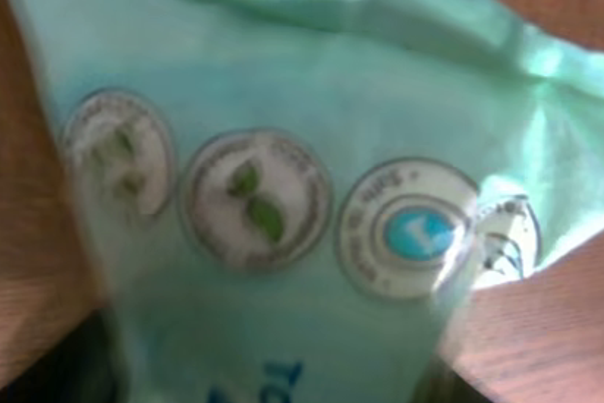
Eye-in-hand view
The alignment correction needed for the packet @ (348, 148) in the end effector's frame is 2.0 centimeters to the right and 3.5 centimeters up.
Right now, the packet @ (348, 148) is 4.1 centimeters from the gripper tips.
